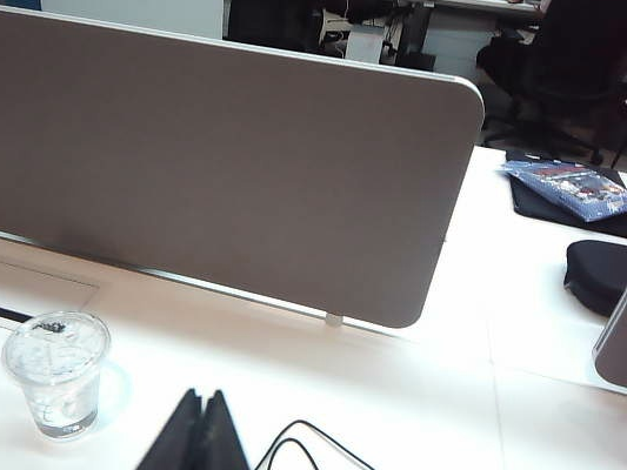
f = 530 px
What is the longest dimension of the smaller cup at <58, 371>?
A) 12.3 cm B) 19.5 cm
A

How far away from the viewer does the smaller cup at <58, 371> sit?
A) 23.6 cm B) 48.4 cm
B

